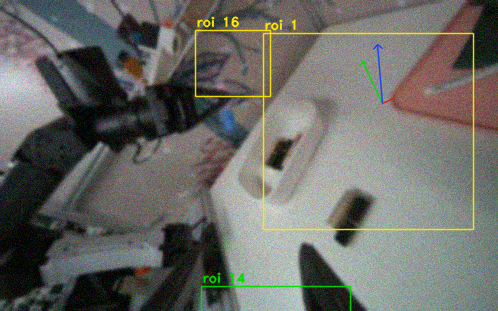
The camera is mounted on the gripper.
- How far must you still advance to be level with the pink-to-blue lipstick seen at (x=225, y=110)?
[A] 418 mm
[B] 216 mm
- B
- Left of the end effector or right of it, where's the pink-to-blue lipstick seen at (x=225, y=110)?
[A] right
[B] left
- B
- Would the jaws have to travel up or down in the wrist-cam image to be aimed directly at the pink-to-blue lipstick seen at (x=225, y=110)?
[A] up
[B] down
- A
